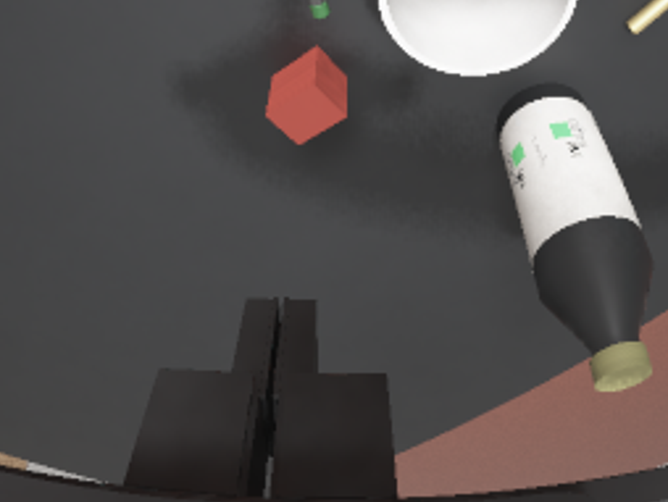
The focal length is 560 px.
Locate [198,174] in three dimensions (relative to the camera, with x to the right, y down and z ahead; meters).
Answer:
(-0.100, -0.056, 0.402)

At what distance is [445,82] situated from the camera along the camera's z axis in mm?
332

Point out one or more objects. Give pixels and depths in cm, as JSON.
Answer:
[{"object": "bottle", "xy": [579, 229], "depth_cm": 26.2}, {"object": "block", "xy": [309, 95], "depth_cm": 29.6}]

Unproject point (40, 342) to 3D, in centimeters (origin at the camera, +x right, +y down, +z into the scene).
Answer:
(-37.8, 12.4, 64.9)

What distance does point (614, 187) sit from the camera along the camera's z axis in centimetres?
27.5

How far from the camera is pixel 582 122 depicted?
0.306m

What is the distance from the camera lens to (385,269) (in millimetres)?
495

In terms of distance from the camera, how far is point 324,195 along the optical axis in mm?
419

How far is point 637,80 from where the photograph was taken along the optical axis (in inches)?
12.64

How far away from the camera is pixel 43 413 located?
89.0 cm

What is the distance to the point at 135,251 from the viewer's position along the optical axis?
1.576 feet
